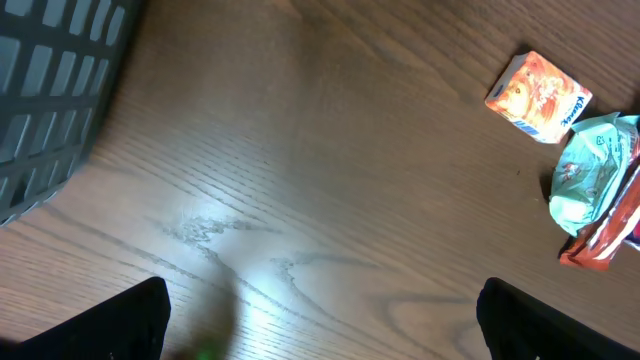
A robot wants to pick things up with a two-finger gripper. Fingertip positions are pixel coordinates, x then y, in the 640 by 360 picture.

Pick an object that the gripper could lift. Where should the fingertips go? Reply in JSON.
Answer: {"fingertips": [[510, 140], [545, 54]]}

